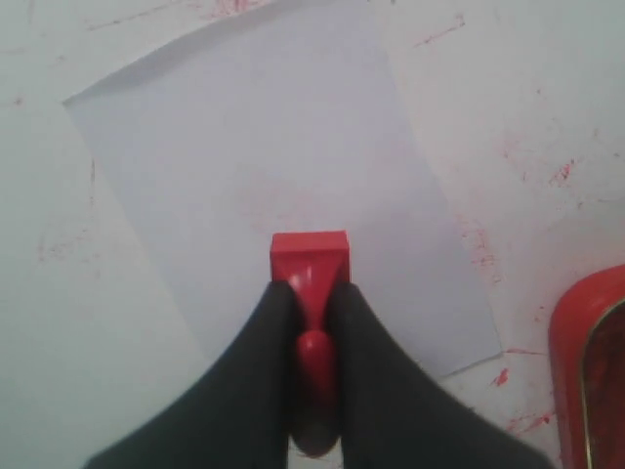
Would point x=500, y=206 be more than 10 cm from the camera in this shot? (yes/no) Yes
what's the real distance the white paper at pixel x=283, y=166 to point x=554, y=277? Around 10.9 cm, point to point.
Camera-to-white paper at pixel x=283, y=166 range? 16.3 cm or so.
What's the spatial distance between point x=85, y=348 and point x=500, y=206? I'd say 15.7 cm.
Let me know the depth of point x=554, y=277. Approximately 18.2 cm.
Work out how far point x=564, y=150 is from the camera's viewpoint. Close to 16.9 cm.
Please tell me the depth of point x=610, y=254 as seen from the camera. The camera is 18.1 cm from point x=610, y=254.
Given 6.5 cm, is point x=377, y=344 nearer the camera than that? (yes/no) No
